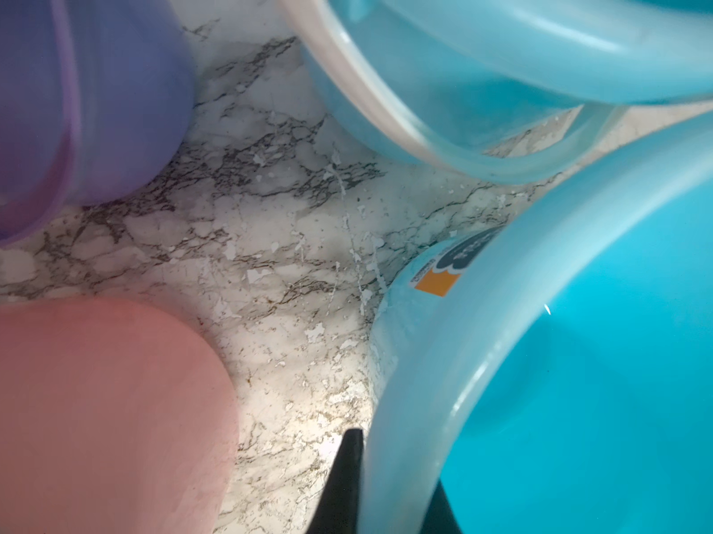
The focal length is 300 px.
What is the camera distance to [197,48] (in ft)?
0.685

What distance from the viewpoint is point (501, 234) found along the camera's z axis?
64 millimetres

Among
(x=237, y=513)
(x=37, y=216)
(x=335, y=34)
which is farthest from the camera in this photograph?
(x=237, y=513)

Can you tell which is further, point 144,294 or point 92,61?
point 144,294

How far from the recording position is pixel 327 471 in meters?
0.239

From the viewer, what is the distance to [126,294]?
217 mm

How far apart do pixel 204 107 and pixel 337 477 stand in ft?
0.739

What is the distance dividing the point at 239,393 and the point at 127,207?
0.471 feet

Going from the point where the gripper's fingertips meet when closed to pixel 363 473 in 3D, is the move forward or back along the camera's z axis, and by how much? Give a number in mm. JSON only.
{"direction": "back", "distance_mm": 26}

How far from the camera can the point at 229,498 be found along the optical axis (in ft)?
0.766

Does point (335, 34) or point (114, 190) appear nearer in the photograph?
point (335, 34)

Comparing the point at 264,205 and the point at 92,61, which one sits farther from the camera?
the point at 264,205

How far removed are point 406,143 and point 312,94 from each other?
0.544 ft

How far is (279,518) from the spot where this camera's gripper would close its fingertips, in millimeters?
208

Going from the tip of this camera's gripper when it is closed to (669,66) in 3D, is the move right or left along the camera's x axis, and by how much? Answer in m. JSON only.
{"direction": "right", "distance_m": 0.049}

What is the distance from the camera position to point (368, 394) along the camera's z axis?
237 millimetres

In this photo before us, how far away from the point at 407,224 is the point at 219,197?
13.6cm

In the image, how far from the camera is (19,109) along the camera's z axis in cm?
9.9

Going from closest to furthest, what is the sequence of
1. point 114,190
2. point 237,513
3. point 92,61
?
point 92,61 < point 114,190 < point 237,513

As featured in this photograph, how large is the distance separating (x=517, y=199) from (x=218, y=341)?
25.3 cm

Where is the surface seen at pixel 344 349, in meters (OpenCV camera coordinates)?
(-0.008, 0.060, 0.232)

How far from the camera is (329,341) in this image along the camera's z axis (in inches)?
9.10

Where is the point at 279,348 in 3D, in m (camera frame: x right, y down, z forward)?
(-0.057, 0.058, 0.228)

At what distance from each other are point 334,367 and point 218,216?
13.4cm

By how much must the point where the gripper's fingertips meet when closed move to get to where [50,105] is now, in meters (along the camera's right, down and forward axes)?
(-0.104, -0.100, 0.009)

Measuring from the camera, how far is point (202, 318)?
0.222 meters

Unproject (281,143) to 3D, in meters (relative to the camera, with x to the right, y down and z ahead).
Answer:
(-0.052, -0.082, 0.217)
